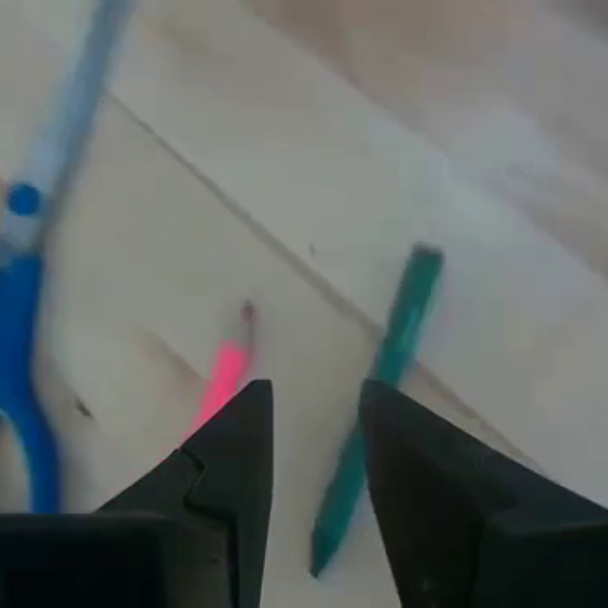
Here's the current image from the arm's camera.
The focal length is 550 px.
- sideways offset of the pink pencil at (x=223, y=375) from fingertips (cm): left: 2.2
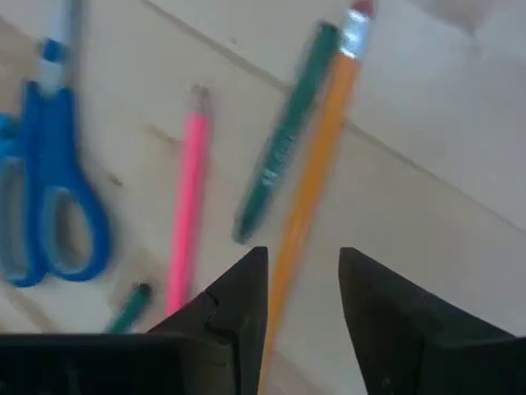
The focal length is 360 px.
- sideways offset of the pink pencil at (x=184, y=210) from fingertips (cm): left: 4.8
